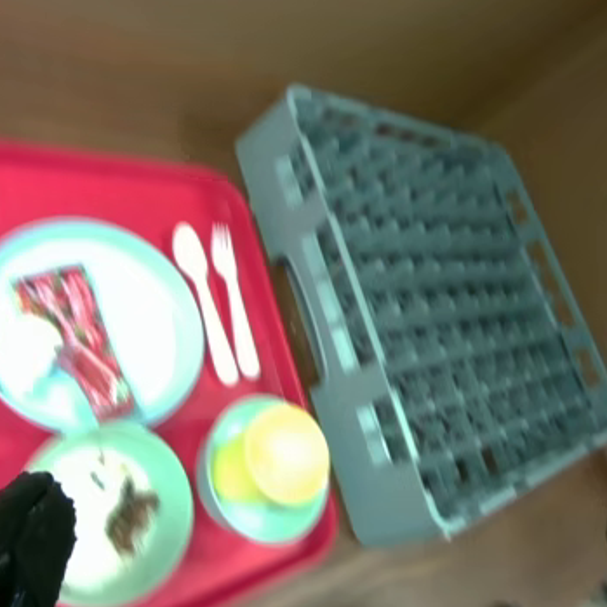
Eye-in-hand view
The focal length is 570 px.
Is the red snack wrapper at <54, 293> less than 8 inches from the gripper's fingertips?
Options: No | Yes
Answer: No
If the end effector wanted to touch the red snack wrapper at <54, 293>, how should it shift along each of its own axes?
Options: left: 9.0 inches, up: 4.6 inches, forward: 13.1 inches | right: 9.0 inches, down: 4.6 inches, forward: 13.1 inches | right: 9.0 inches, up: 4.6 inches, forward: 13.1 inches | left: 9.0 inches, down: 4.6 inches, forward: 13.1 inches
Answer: left: 9.0 inches, down: 4.6 inches, forward: 13.1 inches
